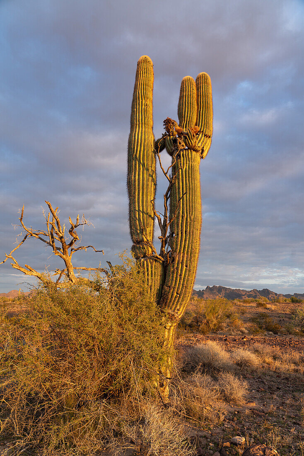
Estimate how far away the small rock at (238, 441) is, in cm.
447.7
